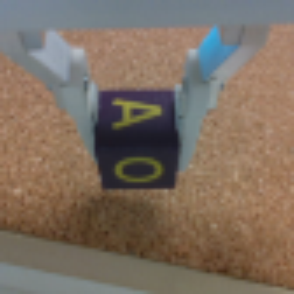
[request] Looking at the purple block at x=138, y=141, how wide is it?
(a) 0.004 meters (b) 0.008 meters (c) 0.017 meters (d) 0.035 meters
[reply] (d)
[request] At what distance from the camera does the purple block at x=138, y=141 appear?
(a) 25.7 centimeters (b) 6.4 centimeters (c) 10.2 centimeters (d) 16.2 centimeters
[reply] (d)
